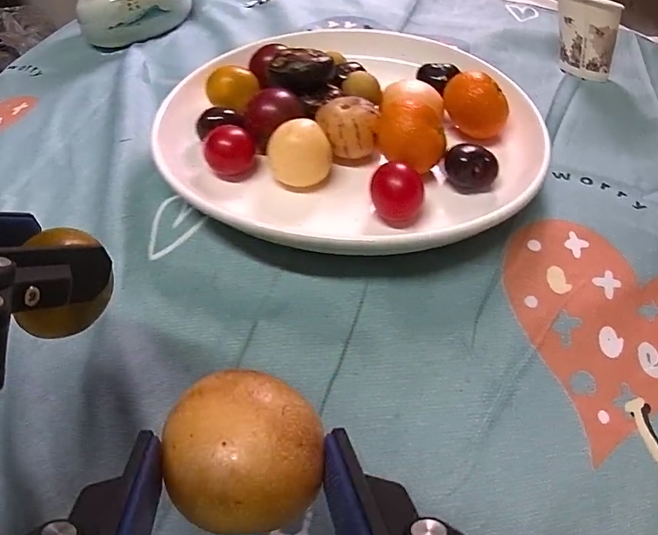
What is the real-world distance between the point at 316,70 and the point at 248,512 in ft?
0.893

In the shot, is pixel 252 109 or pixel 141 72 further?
pixel 141 72

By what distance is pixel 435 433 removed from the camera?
0.190m

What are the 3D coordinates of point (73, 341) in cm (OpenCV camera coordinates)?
(-13.2, 3.7, 21.9)

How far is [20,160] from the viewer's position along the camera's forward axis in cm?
32.9

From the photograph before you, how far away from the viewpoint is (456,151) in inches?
10.43

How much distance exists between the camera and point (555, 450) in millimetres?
182

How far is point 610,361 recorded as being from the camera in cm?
20.8

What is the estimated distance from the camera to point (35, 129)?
1.175 ft

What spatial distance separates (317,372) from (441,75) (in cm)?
23.9

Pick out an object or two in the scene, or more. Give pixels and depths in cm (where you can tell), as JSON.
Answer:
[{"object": "white plate", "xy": [330, 225]}, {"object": "paper cup", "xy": [588, 34], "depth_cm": 35.9}, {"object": "pale orange round fruit", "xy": [243, 452], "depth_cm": 10.3}, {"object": "white lidded ceramic jar", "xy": [135, 1], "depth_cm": 42.3}]

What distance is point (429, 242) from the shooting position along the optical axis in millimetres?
214

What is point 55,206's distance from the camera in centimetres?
29.0

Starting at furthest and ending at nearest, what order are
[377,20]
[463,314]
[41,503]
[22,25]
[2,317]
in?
1. [22,25]
2. [377,20]
3. [463,314]
4. [41,503]
5. [2,317]

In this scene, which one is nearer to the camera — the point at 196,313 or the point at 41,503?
the point at 41,503

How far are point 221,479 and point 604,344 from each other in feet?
0.669

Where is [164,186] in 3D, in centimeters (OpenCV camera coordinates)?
(-10.5, -5.4, 29.2)

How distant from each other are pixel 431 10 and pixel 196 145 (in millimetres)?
346
